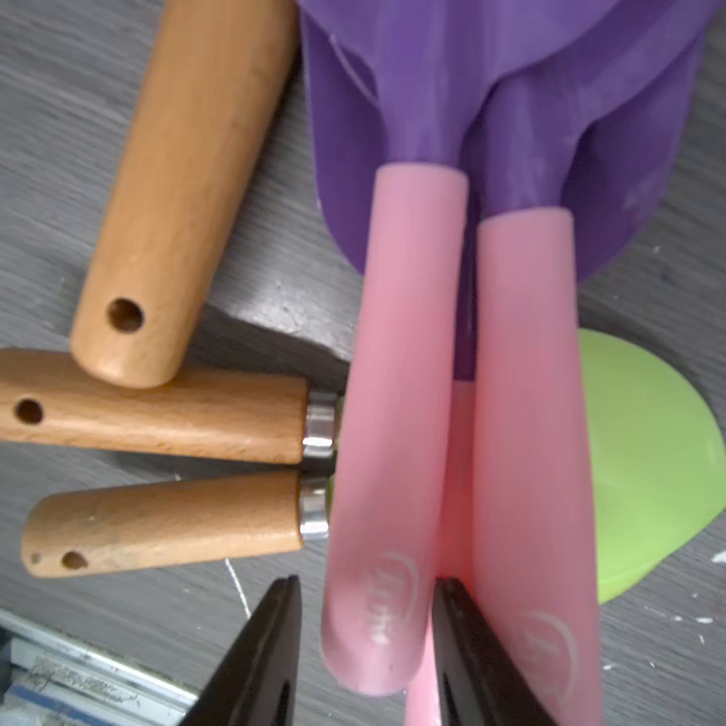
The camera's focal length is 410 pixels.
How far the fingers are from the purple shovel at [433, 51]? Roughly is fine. Straight-line range from the fingertips to the purple shovel at [433, 51]: 10 cm.
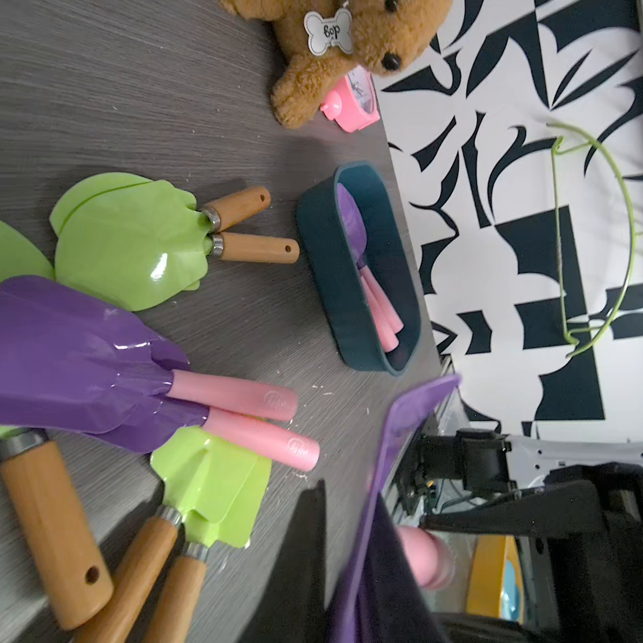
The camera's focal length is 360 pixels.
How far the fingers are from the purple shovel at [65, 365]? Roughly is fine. Straight-line range from the fingertips to the purple shovel at [65, 365]: 16 cm.
